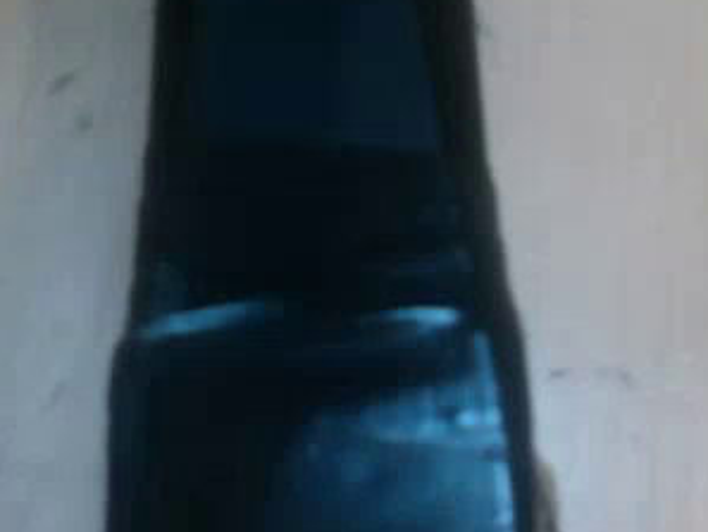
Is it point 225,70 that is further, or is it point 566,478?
point 566,478

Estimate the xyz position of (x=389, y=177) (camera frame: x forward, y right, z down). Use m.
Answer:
(0.092, 0.002, -0.006)

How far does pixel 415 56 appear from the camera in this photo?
0.095 meters

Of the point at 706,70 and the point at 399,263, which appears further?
the point at 706,70

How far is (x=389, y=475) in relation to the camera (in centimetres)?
8.7

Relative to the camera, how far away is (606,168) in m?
0.220

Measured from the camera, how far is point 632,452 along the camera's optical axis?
20.9 cm

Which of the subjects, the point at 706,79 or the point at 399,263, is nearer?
the point at 399,263

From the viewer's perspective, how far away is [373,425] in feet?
0.287

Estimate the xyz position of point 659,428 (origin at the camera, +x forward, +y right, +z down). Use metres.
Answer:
(0.210, 0.044, 0.023)

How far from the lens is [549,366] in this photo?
0.212 m

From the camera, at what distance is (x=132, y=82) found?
221mm

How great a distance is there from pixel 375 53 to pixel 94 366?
0.124 metres

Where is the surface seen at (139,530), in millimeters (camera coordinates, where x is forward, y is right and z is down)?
(86, -13, 16)

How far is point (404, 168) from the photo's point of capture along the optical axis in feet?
0.303

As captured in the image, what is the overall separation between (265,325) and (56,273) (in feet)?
0.424

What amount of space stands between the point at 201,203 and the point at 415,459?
0.84 inches

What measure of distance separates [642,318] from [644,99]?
0.034 m

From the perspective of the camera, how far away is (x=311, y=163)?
9.3 cm
